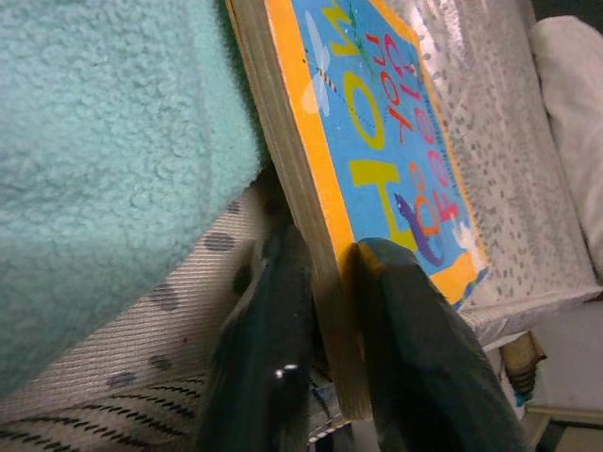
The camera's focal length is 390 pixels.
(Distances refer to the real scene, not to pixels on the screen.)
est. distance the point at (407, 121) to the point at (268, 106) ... 3.9 inches.
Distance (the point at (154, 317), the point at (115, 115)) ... 1.7 inches.
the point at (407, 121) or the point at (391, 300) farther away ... The point at (407, 121).
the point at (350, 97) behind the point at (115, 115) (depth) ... 2.7 inches.
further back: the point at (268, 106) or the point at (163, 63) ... The point at (268, 106).
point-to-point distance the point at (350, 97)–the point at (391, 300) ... 3.4 inches.
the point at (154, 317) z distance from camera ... 3.2 inches.
